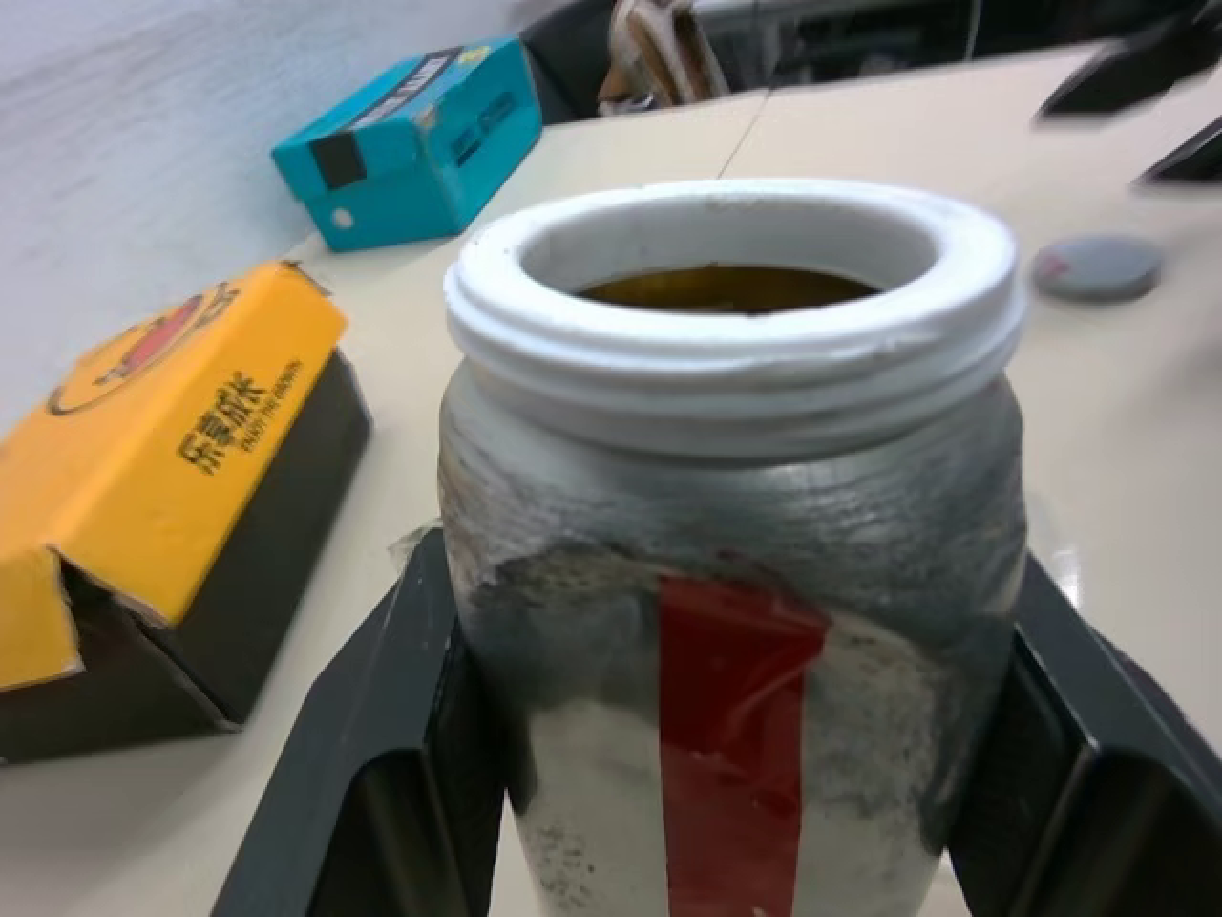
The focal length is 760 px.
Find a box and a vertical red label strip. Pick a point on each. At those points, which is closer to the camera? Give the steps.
Box: pixel (405, 161), depth ≈ 61.9 cm
Vertical red label strip: pixel (739, 763), depth ≈ 5.9 cm
Compare the depths: 5.9 < 61.9
Answer: vertical red label strip
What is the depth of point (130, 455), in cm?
27.2
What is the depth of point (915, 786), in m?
0.062
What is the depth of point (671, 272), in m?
0.071
